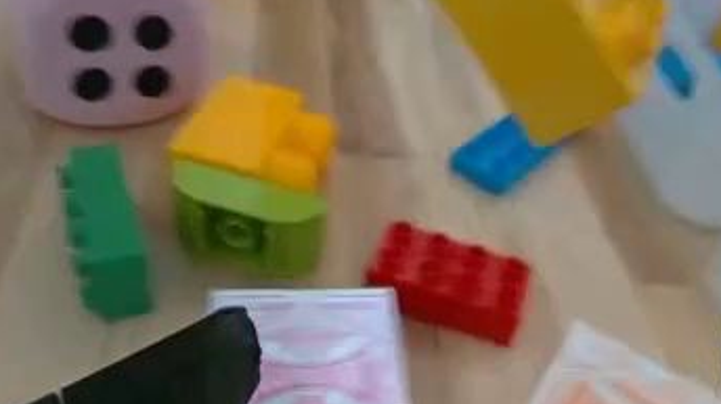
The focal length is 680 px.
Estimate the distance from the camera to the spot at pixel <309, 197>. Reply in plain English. Seen from the camera, the spot at pixel <309, 197> lies at a depth of 27.6 centimeters.
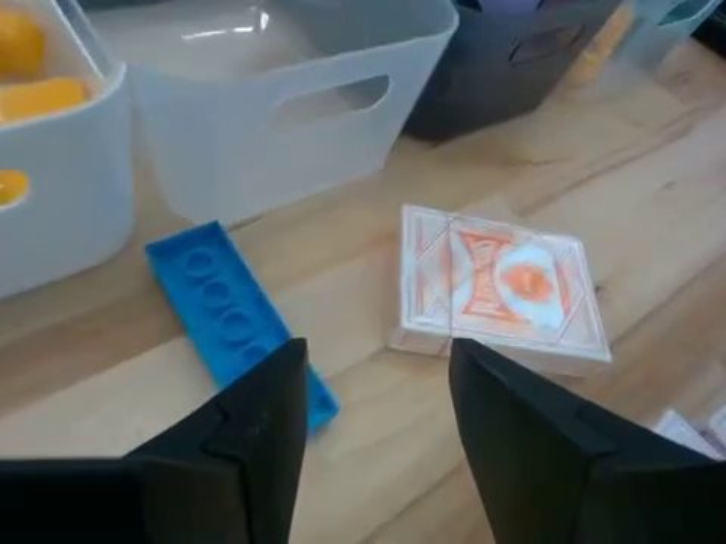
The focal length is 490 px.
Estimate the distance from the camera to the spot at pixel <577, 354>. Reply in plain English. Seen from the camera, the spot at pixel <577, 354> lies at a depth of 20.1 centimeters.
